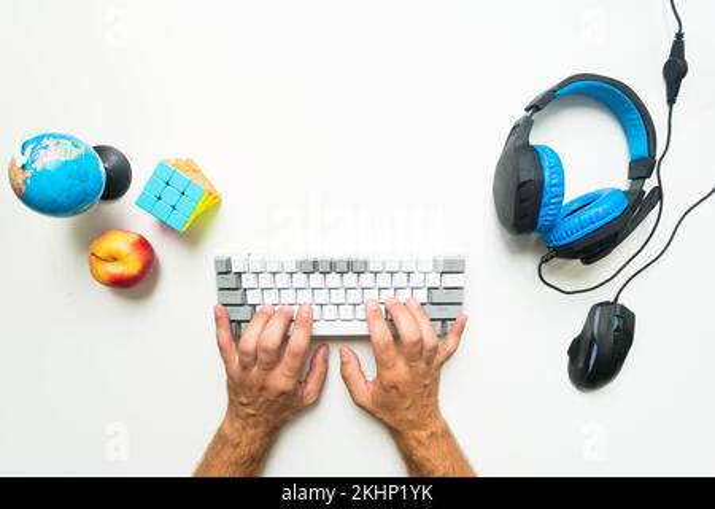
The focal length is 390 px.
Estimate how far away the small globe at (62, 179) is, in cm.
43.4
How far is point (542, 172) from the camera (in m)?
0.51
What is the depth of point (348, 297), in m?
0.56
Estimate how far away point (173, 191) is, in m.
0.52
